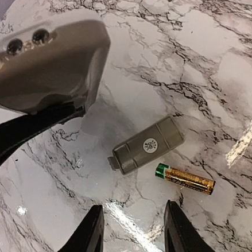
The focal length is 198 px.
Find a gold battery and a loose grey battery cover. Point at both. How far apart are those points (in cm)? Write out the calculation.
Gold battery: pixel (186, 179), depth ≈ 12.5 cm
Loose grey battery cover: pixel (147, 144), depth ≈ 14.9 cm
Offset in the image plane ≈ 3.2 cm
Depth offset = 14.9 − 12.5 = 2.4 cm
Distance = √(offset in the image plane² + depth offset²) = √(3.2² + 2.4²) = 4.0 cm
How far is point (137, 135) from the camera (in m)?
0.155
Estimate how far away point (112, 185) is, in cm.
15.4
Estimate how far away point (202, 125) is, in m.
0.138
